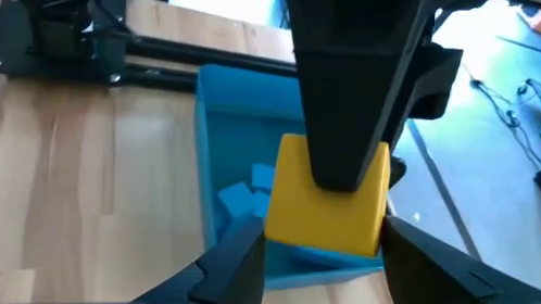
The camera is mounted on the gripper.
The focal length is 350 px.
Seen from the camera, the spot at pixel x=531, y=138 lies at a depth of 261.2 cm.
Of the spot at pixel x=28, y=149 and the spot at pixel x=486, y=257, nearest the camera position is the spot at pixel x=28, y=149.
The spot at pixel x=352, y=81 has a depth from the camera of 7.8 cm.
